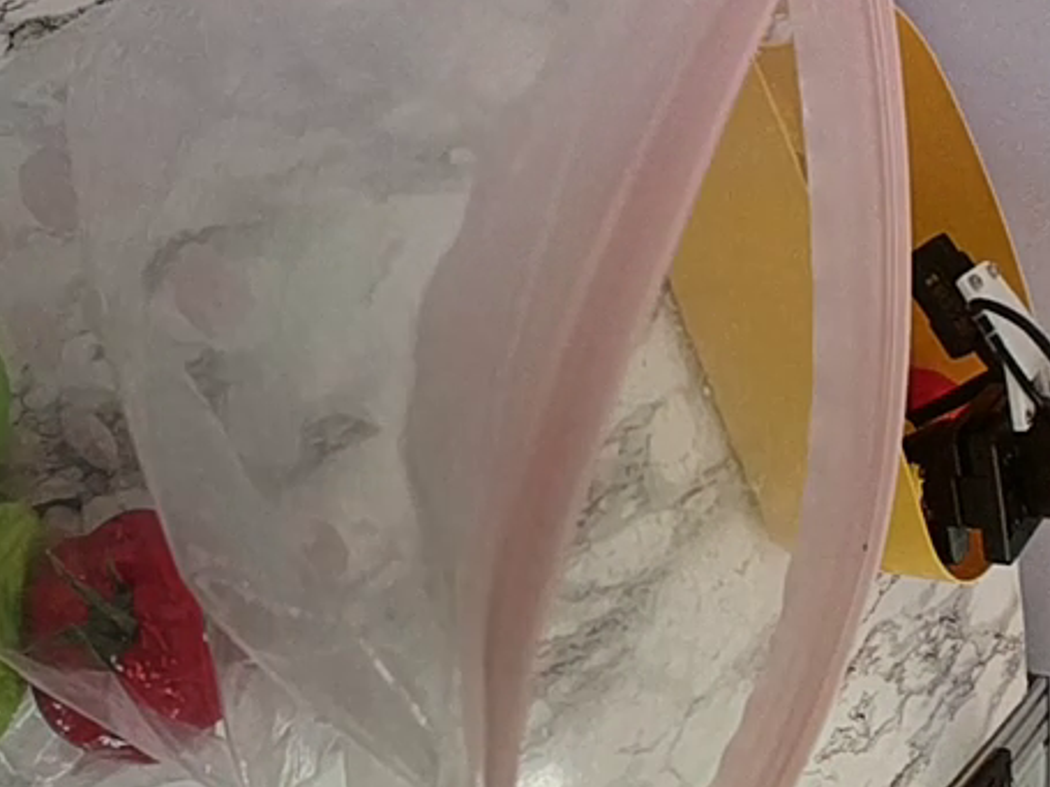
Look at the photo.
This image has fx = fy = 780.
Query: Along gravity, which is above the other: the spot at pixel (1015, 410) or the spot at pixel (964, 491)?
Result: spot at pixel (1015, 410)
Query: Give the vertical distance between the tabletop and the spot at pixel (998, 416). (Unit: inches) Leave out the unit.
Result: 5.9
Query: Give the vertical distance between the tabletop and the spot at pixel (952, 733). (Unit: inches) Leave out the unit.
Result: 0.0
